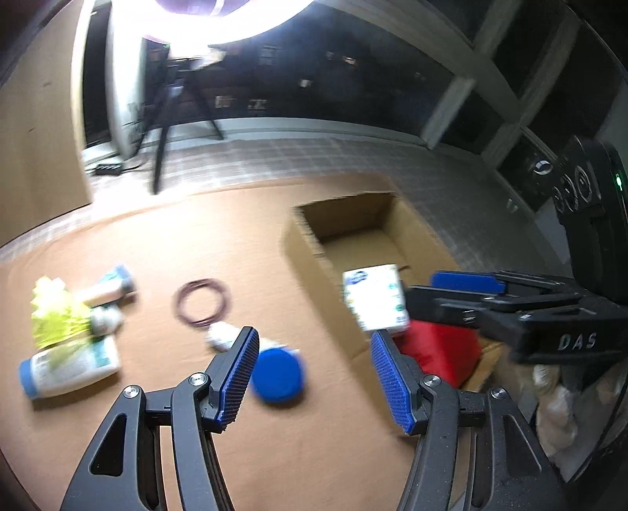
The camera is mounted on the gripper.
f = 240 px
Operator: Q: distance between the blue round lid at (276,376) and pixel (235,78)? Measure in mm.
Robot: roughly 485 mm
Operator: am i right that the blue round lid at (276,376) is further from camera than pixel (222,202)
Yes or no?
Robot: No.
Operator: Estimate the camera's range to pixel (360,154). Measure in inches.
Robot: Roughly 20.6 in.
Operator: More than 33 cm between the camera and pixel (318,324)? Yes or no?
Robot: No.
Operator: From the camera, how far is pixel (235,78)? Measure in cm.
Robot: Its depth is about 34.0 cm.
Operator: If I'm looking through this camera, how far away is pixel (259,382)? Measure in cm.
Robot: Its depth is about 18.8 cm.
